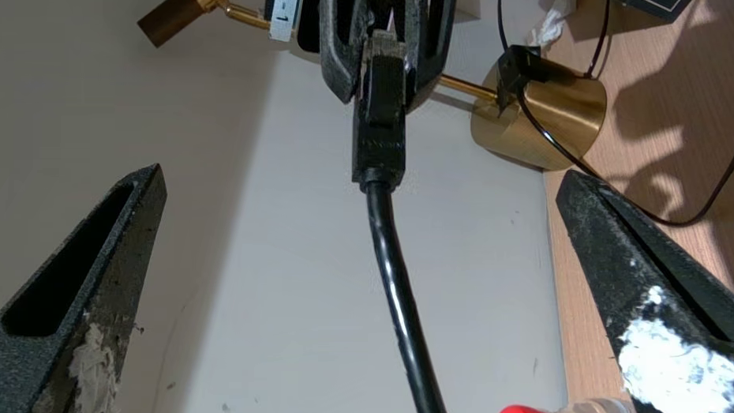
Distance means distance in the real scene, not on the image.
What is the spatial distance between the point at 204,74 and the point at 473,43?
1.395ft

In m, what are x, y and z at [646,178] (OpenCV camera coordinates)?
(0.281, -0.028, 0.545)

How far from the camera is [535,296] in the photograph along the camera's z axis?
0.619 meters

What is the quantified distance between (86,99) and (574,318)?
0.583m

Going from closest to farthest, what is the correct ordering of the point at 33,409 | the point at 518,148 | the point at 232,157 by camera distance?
the point at 33,409
the point at 232,157
the point at 518,148

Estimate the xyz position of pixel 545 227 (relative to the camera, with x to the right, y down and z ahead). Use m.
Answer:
(0.225, 0.027, 0.677)

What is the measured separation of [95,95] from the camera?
524 millimetres

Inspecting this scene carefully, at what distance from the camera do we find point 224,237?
1.685 ft

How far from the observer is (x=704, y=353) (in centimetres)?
8.0

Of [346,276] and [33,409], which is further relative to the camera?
[346,276]

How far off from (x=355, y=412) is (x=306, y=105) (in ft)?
1.186

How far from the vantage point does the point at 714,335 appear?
0.084 meters

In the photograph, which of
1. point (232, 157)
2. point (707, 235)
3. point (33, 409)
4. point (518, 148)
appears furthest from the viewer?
point (518, 148)

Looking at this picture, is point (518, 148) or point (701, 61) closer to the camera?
point (701, 61)

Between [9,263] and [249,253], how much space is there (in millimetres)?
216

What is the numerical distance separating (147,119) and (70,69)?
0.099m

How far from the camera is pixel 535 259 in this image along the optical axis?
64.7 cm

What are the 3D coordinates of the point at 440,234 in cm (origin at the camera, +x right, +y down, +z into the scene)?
(8.4, 3.2, 61.3)

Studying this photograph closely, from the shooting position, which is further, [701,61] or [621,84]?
[621,84]

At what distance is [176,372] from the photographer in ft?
1.437

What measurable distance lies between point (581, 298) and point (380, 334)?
0.231m

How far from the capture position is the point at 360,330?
1.703 ft

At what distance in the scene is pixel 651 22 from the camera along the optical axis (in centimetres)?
59.8
